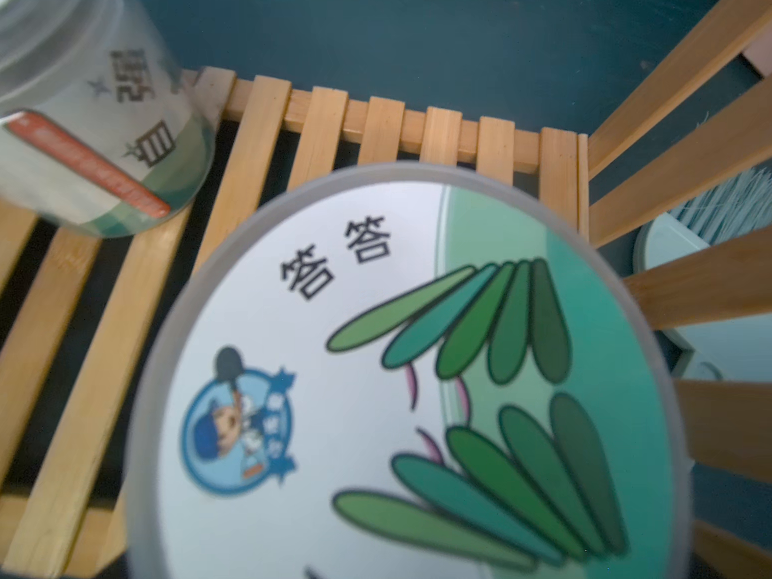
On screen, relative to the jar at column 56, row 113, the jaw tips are lower.
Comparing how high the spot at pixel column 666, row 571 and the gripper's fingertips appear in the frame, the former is lower.
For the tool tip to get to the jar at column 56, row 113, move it 10 centimeters to the left, 8 centimeters up and 4 centimeters forward.
